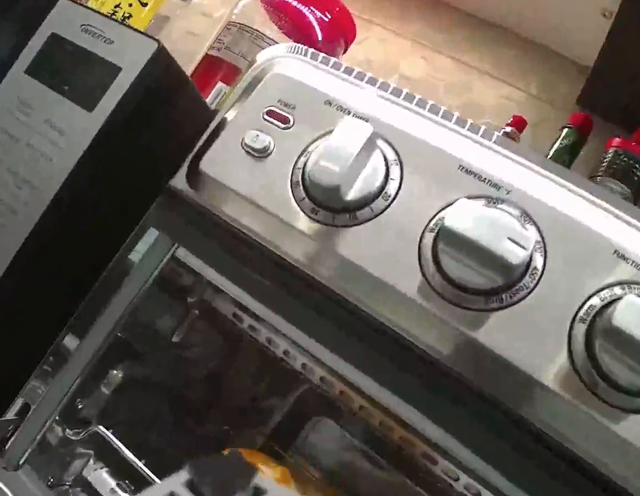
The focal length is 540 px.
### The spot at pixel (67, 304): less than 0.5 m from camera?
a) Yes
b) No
a

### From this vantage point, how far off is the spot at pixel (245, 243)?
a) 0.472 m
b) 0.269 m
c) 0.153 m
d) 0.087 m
b

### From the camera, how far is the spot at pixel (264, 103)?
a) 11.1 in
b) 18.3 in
a

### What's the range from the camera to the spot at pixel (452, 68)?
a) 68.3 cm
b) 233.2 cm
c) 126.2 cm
a

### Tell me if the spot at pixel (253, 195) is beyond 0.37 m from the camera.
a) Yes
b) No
b

